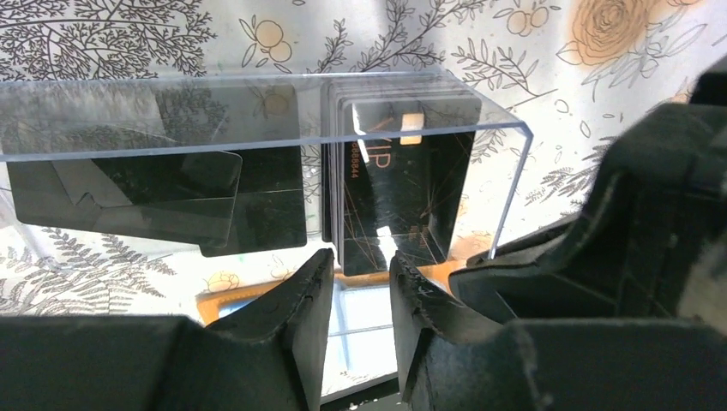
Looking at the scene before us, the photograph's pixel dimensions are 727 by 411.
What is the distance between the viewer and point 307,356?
8.1 centimetres

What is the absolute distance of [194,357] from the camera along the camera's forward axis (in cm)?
3.6

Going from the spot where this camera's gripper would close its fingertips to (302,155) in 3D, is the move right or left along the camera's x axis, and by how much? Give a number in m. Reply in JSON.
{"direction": "left", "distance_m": 0.027}

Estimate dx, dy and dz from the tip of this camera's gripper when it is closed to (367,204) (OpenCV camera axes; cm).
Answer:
(0.3, -2.1, 0.7)

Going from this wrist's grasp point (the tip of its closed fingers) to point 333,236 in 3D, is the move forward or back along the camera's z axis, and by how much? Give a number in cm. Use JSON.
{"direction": "forward", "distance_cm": 4.1}

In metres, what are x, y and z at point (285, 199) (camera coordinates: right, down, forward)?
(-0.039, -0.005, 0.180)

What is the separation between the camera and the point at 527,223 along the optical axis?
0.772 ft

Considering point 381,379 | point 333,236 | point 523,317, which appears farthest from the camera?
point 381,379

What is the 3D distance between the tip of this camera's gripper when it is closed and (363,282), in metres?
0.07

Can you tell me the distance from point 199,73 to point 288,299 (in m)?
0.10

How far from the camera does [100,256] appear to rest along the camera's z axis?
18.1 cm

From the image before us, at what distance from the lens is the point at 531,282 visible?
0.11m

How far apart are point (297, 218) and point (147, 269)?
0.276ft

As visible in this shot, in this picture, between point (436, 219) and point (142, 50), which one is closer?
point (142, 50)

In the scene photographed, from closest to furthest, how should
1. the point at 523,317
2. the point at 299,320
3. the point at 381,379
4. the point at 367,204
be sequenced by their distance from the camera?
the point at 299,320 < the point at 523,317 < the point at 367,204 < the point at 381,379

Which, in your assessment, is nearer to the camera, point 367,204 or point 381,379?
point 367,204

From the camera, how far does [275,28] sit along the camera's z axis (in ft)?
0.46

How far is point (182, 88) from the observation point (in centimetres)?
14.4

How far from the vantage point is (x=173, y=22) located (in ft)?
0.43

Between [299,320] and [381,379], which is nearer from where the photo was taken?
[299,320]

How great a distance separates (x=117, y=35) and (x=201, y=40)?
28 millimetres

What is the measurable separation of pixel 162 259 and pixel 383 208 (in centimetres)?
12.1

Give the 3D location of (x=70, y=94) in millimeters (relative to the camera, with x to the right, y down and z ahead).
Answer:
(-110, -43, 136)

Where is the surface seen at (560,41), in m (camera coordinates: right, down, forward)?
(0.090, -0.077, 0.168)

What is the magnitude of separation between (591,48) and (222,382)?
8.05 inches

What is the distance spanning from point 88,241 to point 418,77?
0.565ft

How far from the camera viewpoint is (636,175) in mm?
58
